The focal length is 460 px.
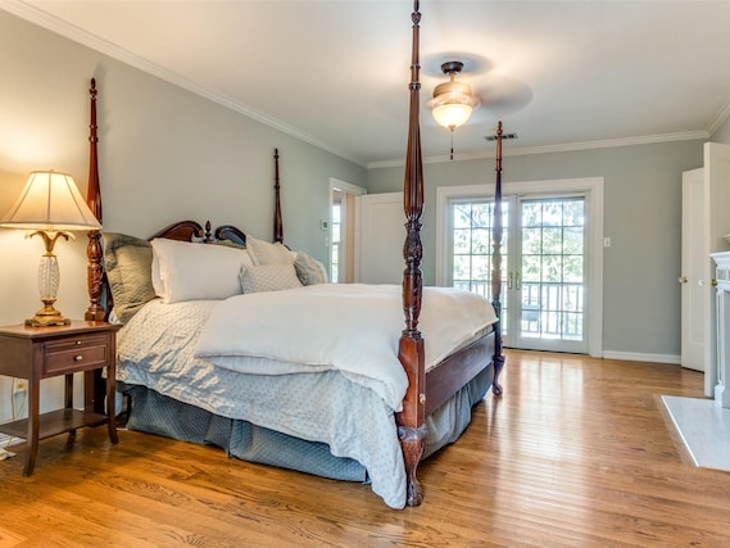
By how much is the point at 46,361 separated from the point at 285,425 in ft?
3.95

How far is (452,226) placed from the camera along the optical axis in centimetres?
603

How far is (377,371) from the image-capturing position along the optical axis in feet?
6.36

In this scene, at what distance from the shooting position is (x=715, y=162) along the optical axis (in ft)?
11.8

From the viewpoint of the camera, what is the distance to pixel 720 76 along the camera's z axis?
10.8 ft

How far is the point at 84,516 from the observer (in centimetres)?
188

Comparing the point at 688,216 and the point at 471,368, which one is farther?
the point at 688,216

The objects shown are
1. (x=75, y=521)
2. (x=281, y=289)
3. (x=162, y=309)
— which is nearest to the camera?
(x=75, y=521)

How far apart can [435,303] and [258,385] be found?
1068mm

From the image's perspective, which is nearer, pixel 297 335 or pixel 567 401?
pixel 297 335

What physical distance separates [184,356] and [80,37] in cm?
206

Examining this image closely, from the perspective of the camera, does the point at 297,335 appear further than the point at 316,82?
No

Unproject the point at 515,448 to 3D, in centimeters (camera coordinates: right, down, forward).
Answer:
(86, 99, 257)

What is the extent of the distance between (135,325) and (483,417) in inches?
91.2

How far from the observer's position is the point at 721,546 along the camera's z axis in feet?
5.36

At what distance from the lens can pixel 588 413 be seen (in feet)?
10.4

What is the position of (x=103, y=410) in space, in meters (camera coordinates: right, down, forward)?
(-1.63, 0.85, 2.90)

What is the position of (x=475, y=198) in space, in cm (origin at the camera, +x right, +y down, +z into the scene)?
(144, -98, 587)

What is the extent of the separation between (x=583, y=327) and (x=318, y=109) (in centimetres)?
388

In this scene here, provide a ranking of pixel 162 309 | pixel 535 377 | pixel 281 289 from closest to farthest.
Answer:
pixel 162 309 → pixel 281 289 → pixel 535 377

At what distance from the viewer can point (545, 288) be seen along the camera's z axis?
549 centimetres

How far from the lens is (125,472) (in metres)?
2.28

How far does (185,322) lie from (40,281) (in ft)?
2.43
